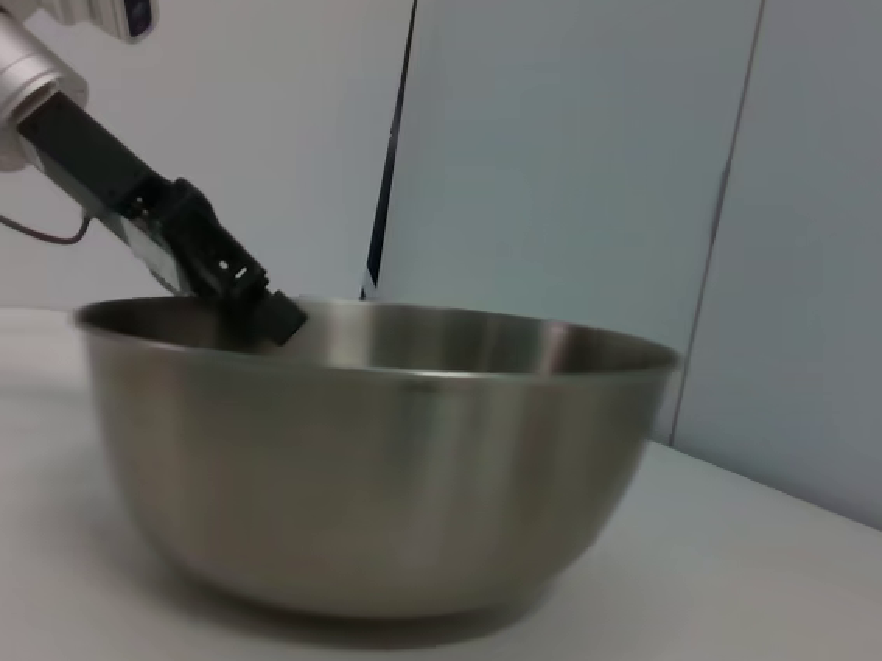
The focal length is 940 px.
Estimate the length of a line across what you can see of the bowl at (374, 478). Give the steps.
Actual span ≈ 17.8 cm
Edges: (107, 452), (636, 466)
Apparent span = √((636 - 107)² + (466 - 452)²) = 529 px
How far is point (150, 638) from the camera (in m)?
0.288
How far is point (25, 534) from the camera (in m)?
0.342
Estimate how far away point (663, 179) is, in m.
0.710
